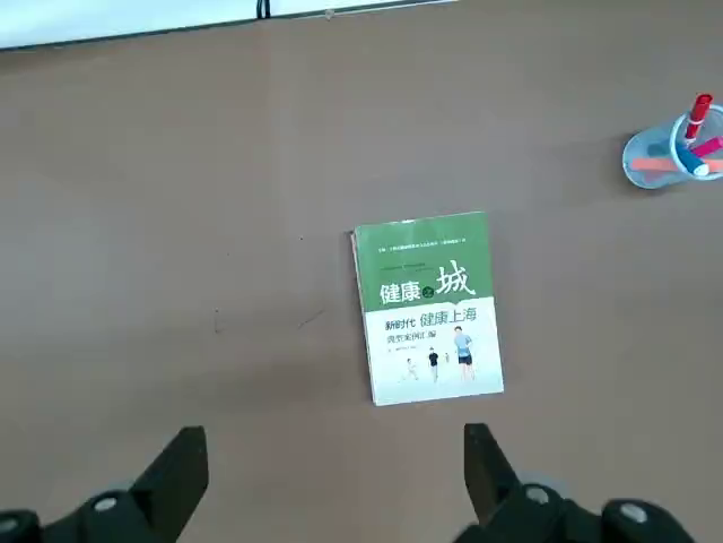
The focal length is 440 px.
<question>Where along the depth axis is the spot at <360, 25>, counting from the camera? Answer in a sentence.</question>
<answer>It's roughly 0.605 m from the lens.</answer>
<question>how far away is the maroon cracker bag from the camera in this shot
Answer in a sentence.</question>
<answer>I'd need a view that shows the maroon cracker bag, and this one doesn't.</answer>
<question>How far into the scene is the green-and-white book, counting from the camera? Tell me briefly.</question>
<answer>About 0.579 m.</answer>
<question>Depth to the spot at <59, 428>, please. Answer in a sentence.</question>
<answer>Its depth is about 0.611 m.</answer>
